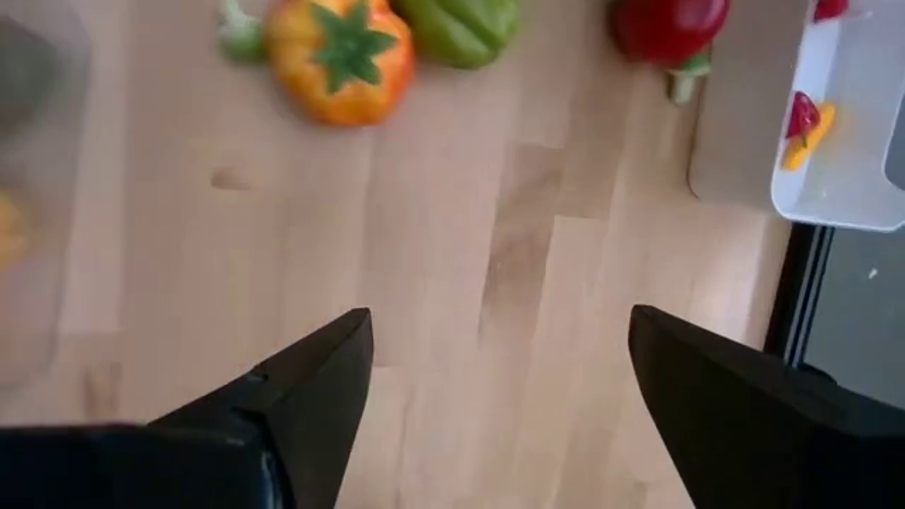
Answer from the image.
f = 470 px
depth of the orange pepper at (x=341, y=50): 23.3 centimetres
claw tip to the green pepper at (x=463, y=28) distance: 21.1 centimetres
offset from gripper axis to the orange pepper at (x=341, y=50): Left: 6.7 centimetres, then up: 7.1 centimetres
